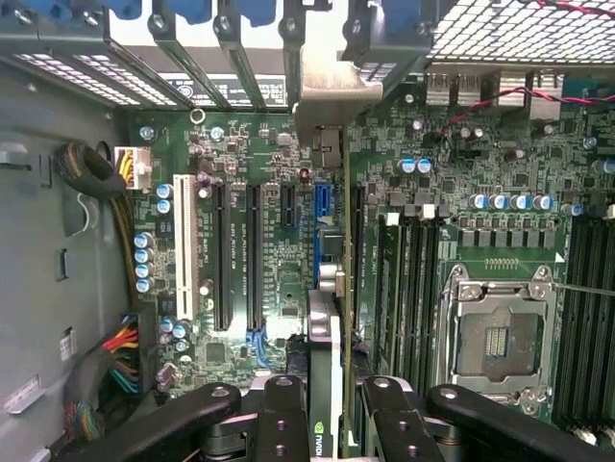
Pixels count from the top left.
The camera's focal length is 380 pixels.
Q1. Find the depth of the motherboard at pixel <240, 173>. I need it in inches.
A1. Close to 9.0in.

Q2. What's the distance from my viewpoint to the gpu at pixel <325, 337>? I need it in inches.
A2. Its depth is about 5.2in.

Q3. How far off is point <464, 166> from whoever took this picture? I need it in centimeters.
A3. Around 23.1cm.

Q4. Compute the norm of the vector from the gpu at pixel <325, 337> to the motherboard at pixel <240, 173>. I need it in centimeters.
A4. Roughly 12.9cm.

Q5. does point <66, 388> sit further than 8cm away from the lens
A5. Yep

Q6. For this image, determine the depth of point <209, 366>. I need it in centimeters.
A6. Around 24.2cm.

